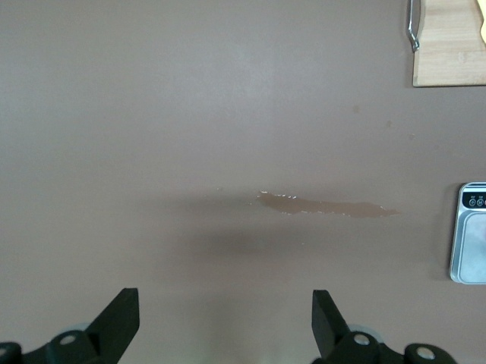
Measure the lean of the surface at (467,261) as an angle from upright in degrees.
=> 85
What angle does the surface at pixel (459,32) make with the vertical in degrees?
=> 88
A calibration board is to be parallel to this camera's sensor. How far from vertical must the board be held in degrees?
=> 80
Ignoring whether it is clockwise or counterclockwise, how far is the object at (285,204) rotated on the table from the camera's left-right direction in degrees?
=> 6
